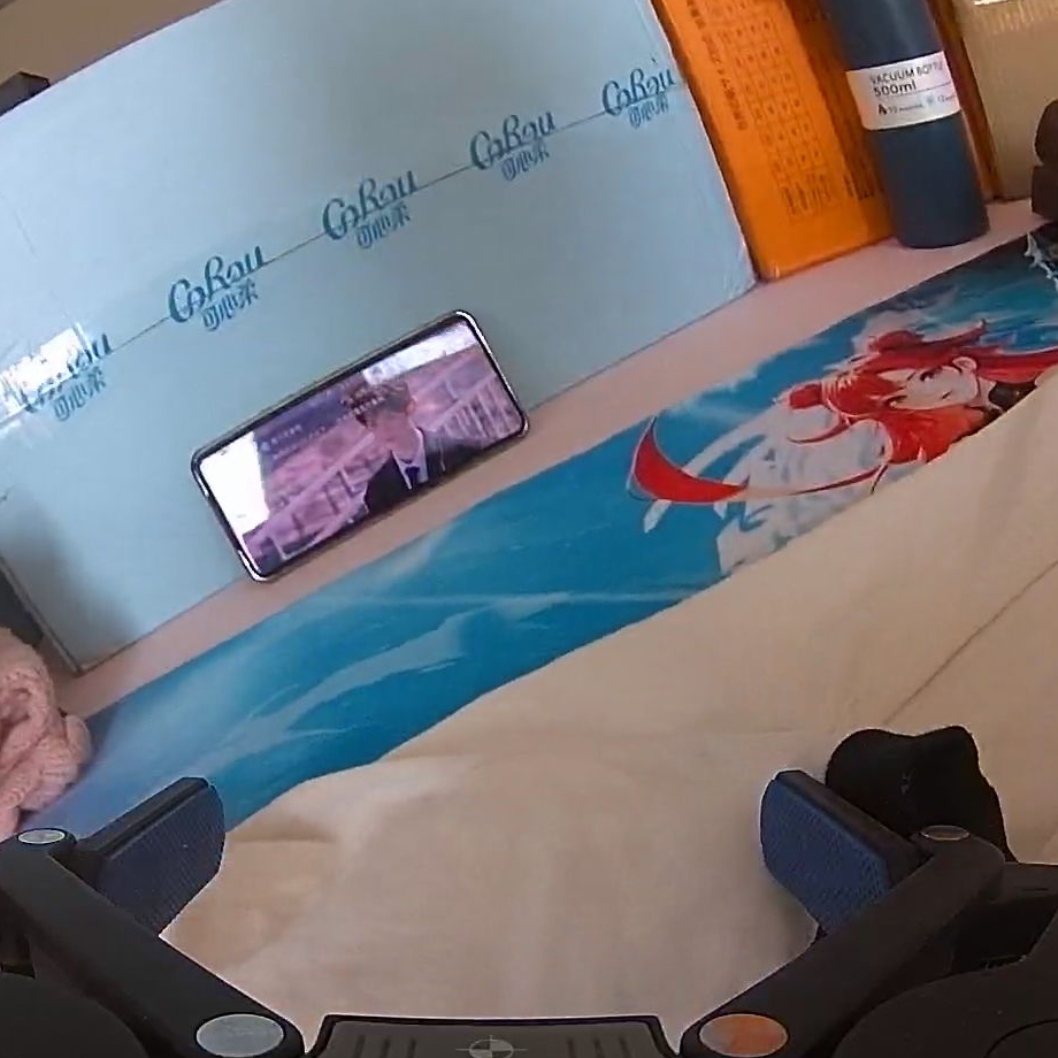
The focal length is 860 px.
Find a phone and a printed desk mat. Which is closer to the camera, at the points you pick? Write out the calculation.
Phone: at (365, 445), depth ≈ 41.0 cm
Printed desk mat: at (446, 613), depth ≈ 30.2 cm
Compare the depths: 30.2 < 41.0
Closer to the camera: printed desk mat
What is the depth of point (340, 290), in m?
0.402
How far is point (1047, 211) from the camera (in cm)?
38.9
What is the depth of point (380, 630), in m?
0.312
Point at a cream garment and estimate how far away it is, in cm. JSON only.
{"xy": [894, 658], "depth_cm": 18.4}
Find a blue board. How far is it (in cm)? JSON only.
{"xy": [286, 269], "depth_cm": 39.0}
